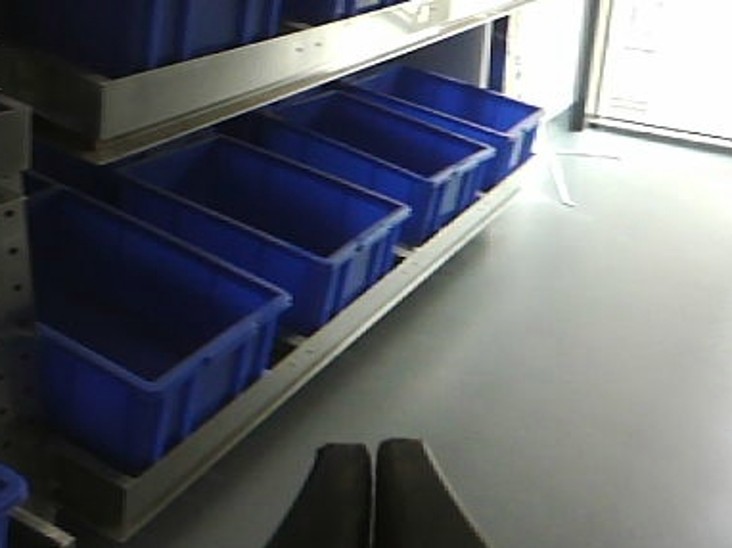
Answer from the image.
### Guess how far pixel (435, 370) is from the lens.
213.6 cm or so.

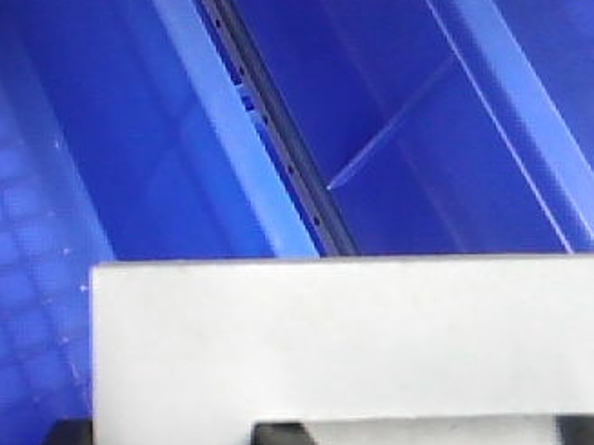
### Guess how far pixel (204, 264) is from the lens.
11.8 cm or so.

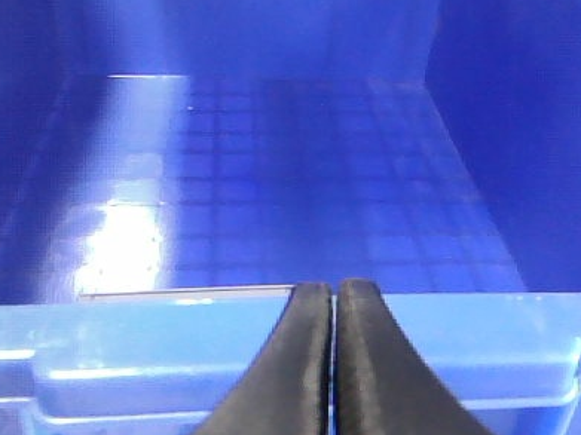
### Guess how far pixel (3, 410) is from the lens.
17.9 cm or so.

